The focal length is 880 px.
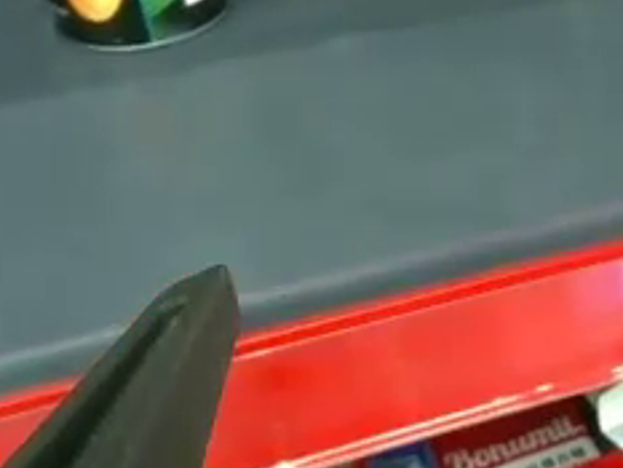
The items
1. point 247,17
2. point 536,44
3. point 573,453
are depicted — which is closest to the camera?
point 536,44

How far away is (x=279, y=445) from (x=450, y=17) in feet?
0.64

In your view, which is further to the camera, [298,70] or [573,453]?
[573,453]

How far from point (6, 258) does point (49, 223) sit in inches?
0.66

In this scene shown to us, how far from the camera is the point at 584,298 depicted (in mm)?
232

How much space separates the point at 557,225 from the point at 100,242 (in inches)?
5.05

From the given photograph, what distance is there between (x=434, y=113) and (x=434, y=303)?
0.09m

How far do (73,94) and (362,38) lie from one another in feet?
0.34

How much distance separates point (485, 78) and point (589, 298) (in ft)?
0.36

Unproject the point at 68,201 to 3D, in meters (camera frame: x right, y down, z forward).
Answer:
(-0.069, -0.008, 0.291)

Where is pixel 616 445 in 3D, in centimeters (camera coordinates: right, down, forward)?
(21.6, 15.0, 59.4)

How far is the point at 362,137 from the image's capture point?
0.29 m

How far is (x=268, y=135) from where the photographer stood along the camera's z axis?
0.997ft

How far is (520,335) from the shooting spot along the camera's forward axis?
23.3cm

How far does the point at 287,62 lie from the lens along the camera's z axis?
34.2 centimetres

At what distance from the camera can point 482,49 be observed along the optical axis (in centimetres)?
33.1

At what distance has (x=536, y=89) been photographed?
302 mm

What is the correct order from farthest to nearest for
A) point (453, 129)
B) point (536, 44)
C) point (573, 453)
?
point (573, 453), point (536, 44), point (453, 129)

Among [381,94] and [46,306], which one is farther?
[381,94]

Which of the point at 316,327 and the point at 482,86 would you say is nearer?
the point at 316,327

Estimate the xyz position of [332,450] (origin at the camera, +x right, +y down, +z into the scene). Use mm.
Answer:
(6, 58, 237)

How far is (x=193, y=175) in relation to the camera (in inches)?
11.45

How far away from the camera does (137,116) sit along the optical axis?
326 millimetres
